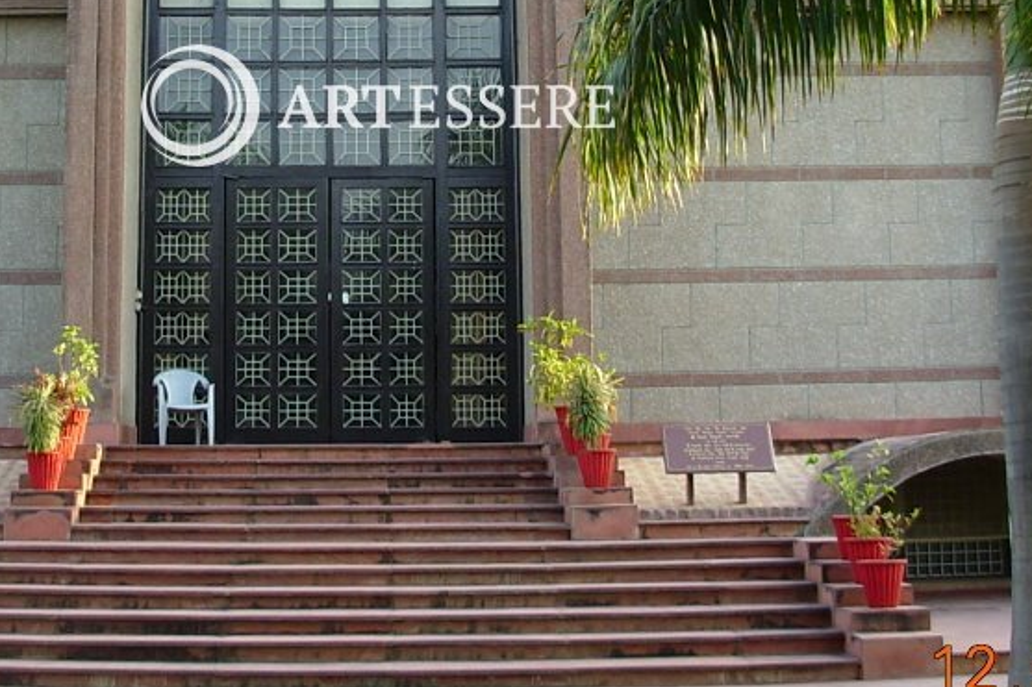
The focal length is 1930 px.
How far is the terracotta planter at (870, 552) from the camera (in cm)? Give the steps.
Opposite edges: (845, 560), (896, 542)
True size ≈ 34.5 cm
Apparent size = √((896 - 845)² + (560 - 542)²) = 54 px
Distance = focal length · true size / apparent size = 1930 · 34.5 / 54 = 1233.1 cm
